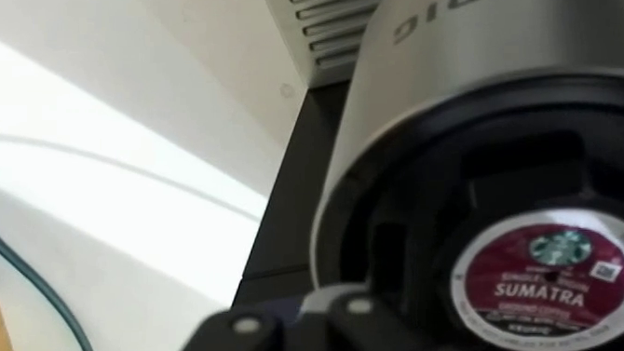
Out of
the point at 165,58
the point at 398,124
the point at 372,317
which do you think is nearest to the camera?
the point at 372,317

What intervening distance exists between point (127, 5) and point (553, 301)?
38.2 centimetres

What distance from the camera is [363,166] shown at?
0.494 ft

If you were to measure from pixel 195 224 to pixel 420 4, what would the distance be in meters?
0.433

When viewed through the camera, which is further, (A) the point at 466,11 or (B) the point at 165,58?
(B) the point at 165,58

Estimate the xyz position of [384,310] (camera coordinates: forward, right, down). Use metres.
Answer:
(0.120, 0.013, 0.024)

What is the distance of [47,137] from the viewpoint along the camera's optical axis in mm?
554

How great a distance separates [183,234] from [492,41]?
48.0 centimetres

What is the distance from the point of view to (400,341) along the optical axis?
10.9 centimetres

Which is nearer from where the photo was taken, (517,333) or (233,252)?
(517,333)

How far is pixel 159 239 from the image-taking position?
1.987 ft

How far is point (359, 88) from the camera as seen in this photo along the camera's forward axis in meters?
0.181

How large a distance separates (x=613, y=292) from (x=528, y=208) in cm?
3.6

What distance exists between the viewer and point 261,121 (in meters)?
0.511

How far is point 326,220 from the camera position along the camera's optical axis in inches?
6.37

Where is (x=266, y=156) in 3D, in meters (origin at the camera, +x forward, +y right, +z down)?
(0.530, -0.033, -0.014)

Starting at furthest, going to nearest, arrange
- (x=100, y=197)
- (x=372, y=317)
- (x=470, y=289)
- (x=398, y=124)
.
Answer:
(x=100, y=197) → (x=470, y=289) → (x=398, y=124) → (x=372, y=317)

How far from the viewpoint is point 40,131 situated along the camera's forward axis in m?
0.551

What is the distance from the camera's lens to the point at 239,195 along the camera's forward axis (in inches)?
22.01

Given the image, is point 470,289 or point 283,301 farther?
point 283,301

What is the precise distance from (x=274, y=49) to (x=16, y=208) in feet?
0.912

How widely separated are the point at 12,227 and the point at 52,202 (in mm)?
52

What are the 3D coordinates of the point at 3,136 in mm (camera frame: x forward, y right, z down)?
(561, -229, -29)
